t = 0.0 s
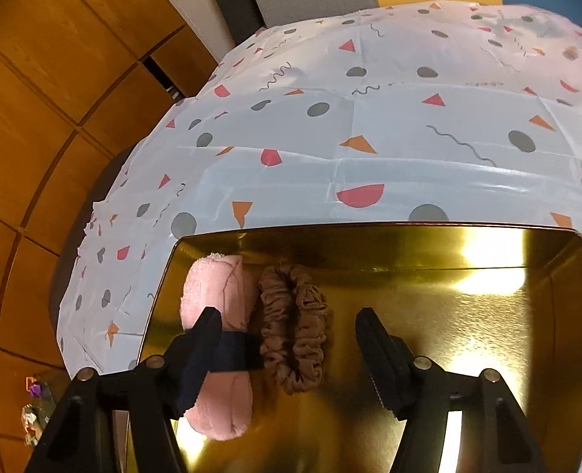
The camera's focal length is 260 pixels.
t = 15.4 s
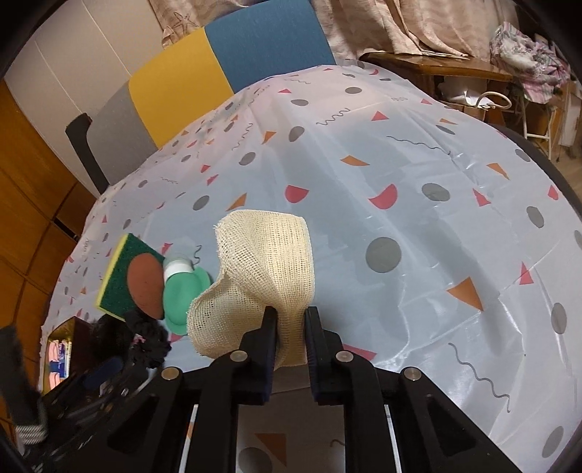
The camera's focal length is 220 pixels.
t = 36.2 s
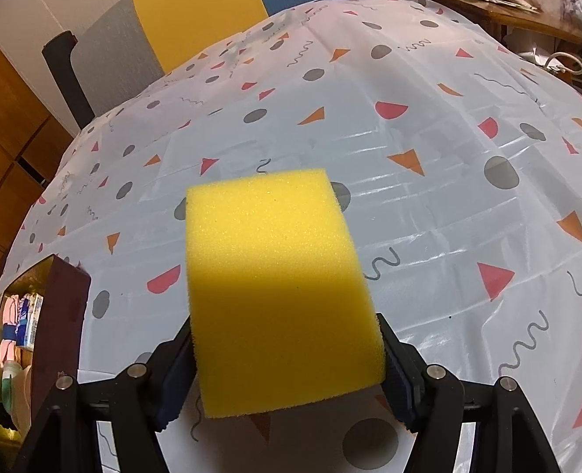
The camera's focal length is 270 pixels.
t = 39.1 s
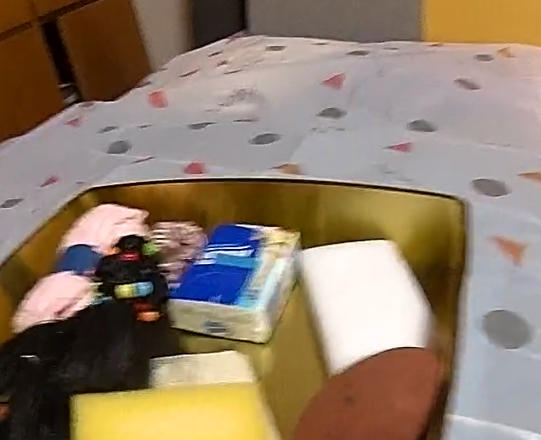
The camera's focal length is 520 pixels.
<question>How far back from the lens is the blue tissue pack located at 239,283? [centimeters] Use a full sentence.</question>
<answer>Along the camera's viewing axis, the blue tissue pack located at 239,283 is 26.3 centimetres out.</answer>
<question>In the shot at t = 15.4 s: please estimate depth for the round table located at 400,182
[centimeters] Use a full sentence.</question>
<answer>The round table located at 400,182 sits 20.4 centimetres from the camera.</answer>
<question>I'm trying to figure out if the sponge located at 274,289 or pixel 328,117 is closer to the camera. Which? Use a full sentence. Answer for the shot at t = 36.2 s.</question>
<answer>Of the sponge located at 274,289 and pixel 328,117, nearest the camera position is the sponge located at 274,289.</answer>
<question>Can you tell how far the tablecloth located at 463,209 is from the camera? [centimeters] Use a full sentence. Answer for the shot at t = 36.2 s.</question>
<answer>Measured from the camera, the tablecloth located at 463,209 is 16.0 centimetres away.</answer>
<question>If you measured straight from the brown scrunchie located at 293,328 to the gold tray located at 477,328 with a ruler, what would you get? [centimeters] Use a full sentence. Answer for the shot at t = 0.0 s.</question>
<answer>The 3D distance between the brown scrunchie located at 293,328 and the gold tray located at 477,328 comes to 11.2 centimetres.</answer>
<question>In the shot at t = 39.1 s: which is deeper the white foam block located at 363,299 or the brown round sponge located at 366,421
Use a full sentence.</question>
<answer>For the white foam block located at 363,299 versus the brown round sponge located at 366,421, the deeper object is the white foam block.</answer>
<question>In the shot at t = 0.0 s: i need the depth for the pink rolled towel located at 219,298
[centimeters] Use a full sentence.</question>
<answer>The scene depth at the pink rolled towel located at 219,298 is 15.2 centimetres.</answer>
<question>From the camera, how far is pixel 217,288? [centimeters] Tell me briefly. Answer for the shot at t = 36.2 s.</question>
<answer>The scene depth at pixel 217,288 is 9.3 centimetres.</answer>
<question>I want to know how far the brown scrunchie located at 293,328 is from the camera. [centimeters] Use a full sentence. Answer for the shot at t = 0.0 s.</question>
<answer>The z-distance from the camera to the brown scrunchie located at 293,328 is 14.4 centimetres.</answer>
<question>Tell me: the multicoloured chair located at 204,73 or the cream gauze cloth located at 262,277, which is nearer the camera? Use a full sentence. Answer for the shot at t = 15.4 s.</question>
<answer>Out of the multicoloured chair located at 204,73 and the cream gauze cloth located at 262,277, closest to the camera is the cream gauze cloth.</answer>
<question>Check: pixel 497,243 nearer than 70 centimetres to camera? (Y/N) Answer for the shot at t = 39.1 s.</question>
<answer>Y</answer>
